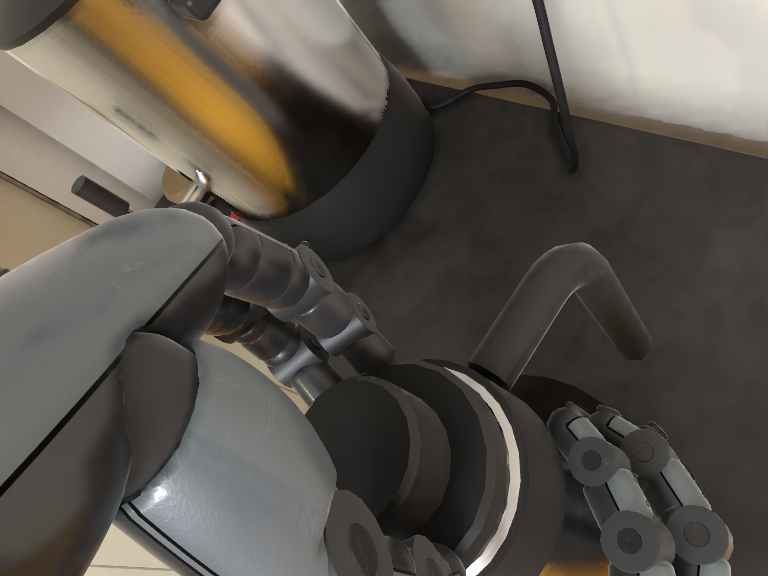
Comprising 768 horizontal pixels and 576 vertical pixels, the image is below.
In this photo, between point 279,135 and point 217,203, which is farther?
point 217,203

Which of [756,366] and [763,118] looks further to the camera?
[763,118]

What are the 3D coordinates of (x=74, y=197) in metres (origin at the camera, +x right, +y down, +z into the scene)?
(-0.412, -0.121, 0.778)

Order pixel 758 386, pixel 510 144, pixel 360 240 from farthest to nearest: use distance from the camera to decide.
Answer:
pixel 360 240, pixel 510 144, pixel 758 386

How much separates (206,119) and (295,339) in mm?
262

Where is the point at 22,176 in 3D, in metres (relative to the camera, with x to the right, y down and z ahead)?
(-0.451, -0.139, 0.729)

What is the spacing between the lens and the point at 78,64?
1.175ft

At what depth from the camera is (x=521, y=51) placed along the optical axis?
0.478m

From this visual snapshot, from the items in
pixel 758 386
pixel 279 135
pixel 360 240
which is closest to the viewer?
pixel 758 386

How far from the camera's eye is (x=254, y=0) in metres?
0.372

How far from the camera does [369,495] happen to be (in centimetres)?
15.1

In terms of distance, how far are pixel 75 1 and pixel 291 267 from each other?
265 millimetres

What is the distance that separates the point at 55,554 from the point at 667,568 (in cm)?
16.8

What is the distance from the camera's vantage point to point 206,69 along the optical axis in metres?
0.375

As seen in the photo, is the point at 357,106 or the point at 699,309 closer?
the point at 699,309

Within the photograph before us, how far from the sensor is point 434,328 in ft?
1.513

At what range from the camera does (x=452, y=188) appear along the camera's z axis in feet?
1.677

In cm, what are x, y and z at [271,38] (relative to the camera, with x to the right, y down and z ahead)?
(-7.5, -16.6, 38.8)

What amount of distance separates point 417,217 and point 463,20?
0.168m

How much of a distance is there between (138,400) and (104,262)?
2.5 cm

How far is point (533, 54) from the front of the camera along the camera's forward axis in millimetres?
471

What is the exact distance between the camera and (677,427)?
0.343m

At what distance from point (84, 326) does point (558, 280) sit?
16.5 centimetres
